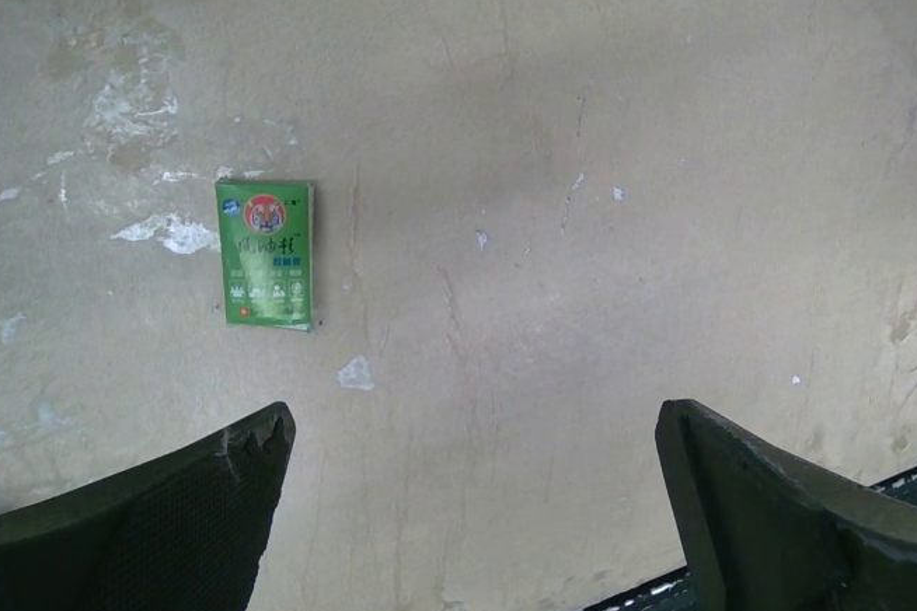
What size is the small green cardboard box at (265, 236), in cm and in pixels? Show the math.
Real span: about 5.6 cm
Opposite edges: (265, 182), (265, 325)
Span in the image = 325 - 182 = 143 px
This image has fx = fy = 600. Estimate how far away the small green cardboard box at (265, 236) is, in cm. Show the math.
Depth = focal length * real span / span in the image = 600 * 5.6 / 143 = 23.5 cm
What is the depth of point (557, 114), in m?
0.278
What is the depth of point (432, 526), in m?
0.309
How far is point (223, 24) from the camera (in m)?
0.231
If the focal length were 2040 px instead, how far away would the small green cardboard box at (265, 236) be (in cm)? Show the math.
Depth = focal length * real span / span in the image = 2040 * 5.6 / 143 = 79.9 cm
